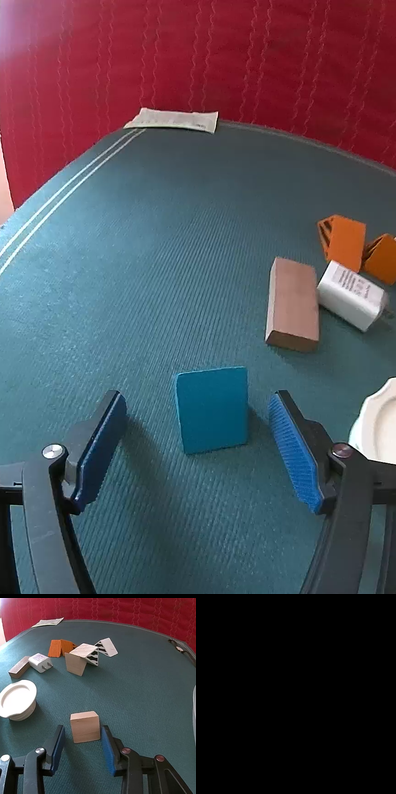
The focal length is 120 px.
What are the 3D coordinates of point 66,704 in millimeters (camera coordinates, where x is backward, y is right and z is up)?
(-149, -40, -11)

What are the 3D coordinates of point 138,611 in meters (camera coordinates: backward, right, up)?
(-0.410, 0.198, 0.379)

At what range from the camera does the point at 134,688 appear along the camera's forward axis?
0.177 metres

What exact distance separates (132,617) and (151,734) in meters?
0.519

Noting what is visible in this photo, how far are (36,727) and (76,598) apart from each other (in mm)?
586

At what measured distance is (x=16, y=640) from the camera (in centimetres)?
32.5

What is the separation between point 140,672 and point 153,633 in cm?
34.2

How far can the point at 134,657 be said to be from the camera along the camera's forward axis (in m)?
0.243

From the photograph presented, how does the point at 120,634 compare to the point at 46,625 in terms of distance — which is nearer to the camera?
the point at 120,634

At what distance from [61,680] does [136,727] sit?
0.129 m

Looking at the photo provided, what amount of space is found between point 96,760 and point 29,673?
185mm

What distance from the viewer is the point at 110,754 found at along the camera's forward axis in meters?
0.079

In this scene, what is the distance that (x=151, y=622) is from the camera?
42.7 centimetres

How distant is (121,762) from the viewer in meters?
0.071

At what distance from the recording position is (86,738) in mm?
118

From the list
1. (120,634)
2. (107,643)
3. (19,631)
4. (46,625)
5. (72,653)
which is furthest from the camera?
(19,631)

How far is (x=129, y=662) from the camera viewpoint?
228 millimetres

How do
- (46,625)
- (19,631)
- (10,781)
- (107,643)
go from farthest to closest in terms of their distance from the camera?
(19,631) > (46,625) > (107,643) > (10,781)

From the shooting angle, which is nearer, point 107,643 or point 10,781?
point 10,781

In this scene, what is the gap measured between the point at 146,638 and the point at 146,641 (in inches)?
1.58

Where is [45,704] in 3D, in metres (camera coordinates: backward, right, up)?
(-0.146, -0.069, -0.012)

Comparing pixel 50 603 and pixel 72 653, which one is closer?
pixel 72 653

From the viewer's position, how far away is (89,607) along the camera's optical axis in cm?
44.1
